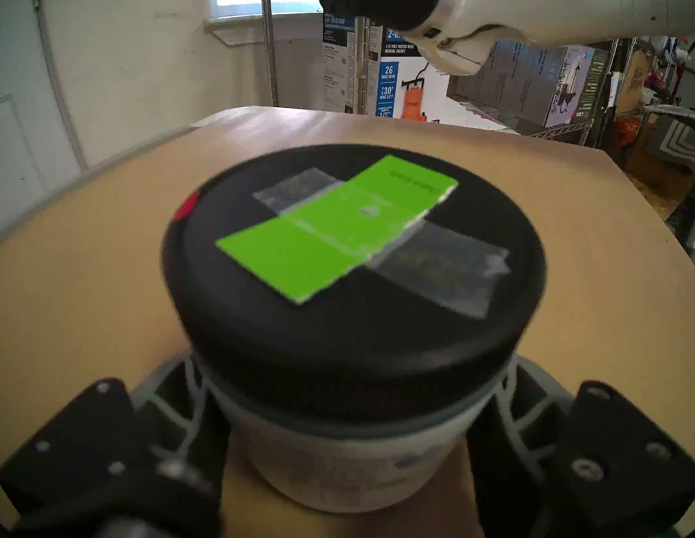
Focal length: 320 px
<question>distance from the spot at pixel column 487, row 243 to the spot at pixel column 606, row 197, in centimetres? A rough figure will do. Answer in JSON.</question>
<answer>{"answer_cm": 27}</answer>
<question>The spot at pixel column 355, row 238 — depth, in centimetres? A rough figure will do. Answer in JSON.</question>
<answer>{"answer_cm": 6}</answer>
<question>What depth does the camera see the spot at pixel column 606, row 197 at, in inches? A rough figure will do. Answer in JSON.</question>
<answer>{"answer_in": 10}</answer>
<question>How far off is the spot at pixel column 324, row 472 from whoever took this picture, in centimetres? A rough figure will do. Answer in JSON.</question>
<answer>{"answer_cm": 6}</answer>
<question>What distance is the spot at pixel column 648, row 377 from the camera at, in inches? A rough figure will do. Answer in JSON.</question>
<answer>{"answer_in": 5}</answer>
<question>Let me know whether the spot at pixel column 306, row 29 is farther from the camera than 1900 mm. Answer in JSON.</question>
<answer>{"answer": false}</answer>
